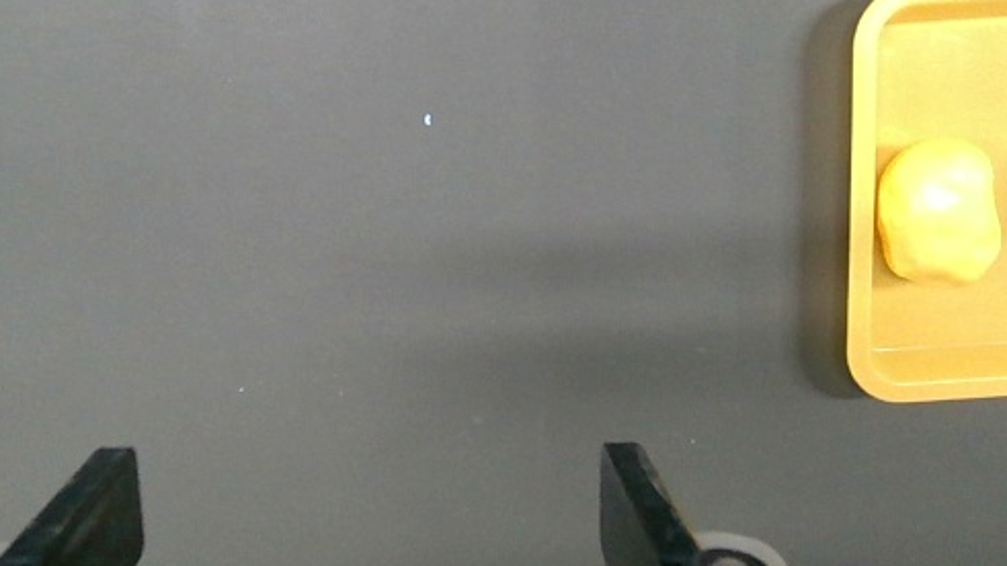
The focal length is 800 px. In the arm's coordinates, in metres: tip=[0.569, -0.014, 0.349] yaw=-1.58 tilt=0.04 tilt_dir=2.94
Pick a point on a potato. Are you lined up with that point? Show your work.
Potato: pixel (936, 212)
Where the gripper would land: (411, 222)
Error right in the image ≈ 0.309 m
Error up in the image ≈ 0.010 m
Image right, in the arm's axes = (cos(yaw), sin(yaw)) = (cos(-1.58), sin(-1.58)) = (-0.009, -1.000)
Image up, in the arm's axes = (-sin(yaw), cos(yaw)) = (1.000, -0.009)
Move = error right * image right + error up * image up = 0.309 * (-0.009, -1.000) + 0.010 * (1.000, -0.009) = (0.007, -0.309) m
Goal = tip + move = (0.569, -0.014) + (0.007, -0.309) = (0.576, -0.323) m
Length of the move = sqrt(0.007^2 + (-0.309)^2) = 0.309 m
Lined up (within 0.02 m)? 0.309 >= 0.02, so no
